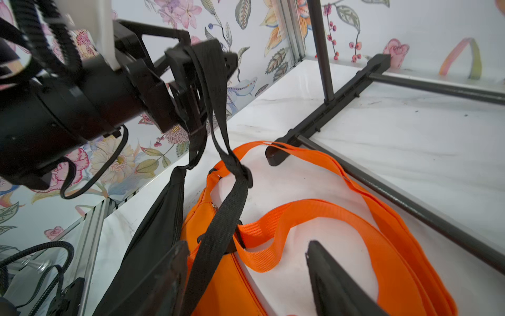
the orange strap located at <262, 254> relative offset (hand frame) ... right 17 mm, down 99 mm and forward 68 mm
